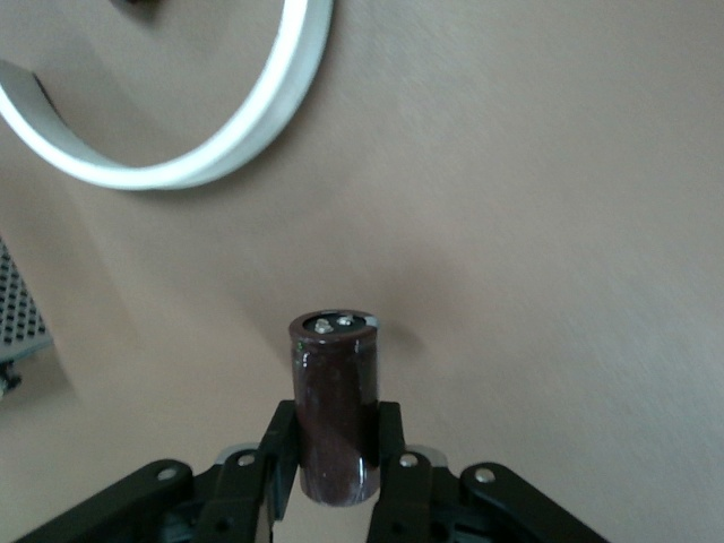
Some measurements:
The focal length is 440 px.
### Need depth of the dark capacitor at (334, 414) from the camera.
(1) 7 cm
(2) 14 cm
(2)

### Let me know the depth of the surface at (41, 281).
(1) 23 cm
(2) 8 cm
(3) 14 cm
(1)

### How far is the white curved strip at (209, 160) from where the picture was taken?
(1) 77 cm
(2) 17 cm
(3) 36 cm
(2)

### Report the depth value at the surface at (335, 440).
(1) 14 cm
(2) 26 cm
(1)

